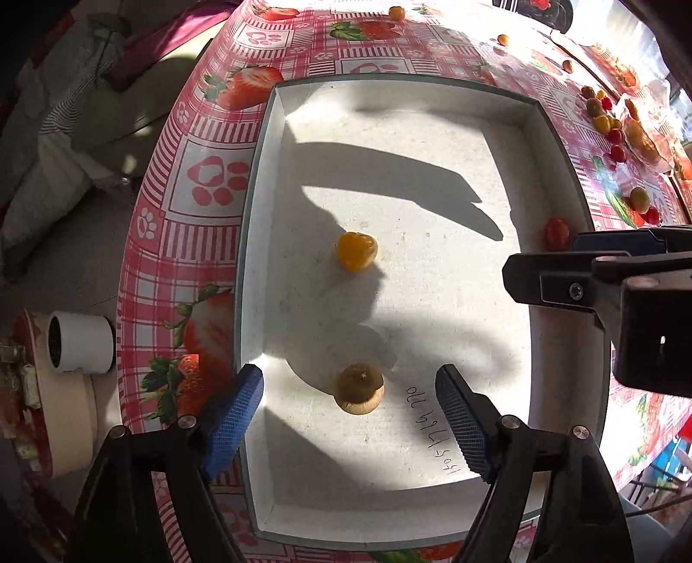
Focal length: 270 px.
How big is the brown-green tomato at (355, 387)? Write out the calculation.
Actual span ~ 2.4 cm
Opposite edges: (336, 380), (382, 397)
Span in the image = sqrt((382 - 336)**2 + (397 - 380)**2) = 49 px
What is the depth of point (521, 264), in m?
0.085
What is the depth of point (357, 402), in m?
0.117
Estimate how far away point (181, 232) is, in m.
0.146
